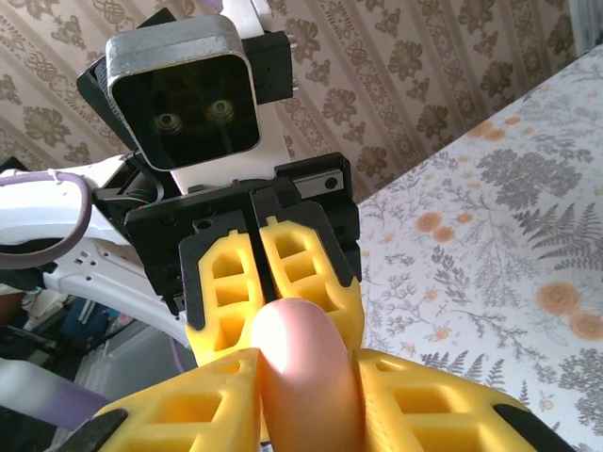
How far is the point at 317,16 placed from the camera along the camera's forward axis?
59.4cm

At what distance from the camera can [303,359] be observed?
0.260ft

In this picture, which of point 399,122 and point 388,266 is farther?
point 399,122

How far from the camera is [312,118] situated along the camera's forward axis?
0.684m

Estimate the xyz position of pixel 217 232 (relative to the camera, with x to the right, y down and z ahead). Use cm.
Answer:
(-3.3, 0.2, 13.8)

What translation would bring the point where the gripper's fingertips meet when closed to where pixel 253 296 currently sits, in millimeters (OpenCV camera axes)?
(-18, -12, 28)

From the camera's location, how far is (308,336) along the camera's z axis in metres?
0.082

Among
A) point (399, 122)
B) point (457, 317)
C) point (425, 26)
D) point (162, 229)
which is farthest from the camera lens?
point (399, 122)

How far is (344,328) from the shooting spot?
11.1cm

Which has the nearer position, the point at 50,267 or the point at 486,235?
the point at 50,267

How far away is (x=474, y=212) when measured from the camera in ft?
1.781

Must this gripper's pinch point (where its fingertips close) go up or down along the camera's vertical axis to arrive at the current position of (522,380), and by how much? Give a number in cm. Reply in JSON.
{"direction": "down", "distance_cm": 12.1}

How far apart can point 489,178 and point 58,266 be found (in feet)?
1.958

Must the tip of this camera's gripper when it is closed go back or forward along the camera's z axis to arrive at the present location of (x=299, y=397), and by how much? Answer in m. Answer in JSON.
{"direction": "back", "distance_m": 0.017}

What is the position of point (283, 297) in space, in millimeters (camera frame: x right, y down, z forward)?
(-7, 24, 121)

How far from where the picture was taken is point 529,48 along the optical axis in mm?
687

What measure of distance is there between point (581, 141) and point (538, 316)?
0.287m

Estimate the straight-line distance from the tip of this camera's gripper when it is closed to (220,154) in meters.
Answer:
0.081

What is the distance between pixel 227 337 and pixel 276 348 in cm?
3.9

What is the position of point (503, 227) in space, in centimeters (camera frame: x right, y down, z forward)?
(27.1, 0.2, 49.7)

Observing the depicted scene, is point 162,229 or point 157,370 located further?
point 157,370

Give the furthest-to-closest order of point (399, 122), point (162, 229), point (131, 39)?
1. point (399, 122)
2. point (162, 229)
3. point (131, 39)

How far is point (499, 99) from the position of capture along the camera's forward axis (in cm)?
73.1

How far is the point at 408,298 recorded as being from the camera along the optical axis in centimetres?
50.8

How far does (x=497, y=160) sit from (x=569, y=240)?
194 mm

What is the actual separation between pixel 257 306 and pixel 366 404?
5.6 centimetres

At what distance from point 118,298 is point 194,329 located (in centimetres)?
36.3
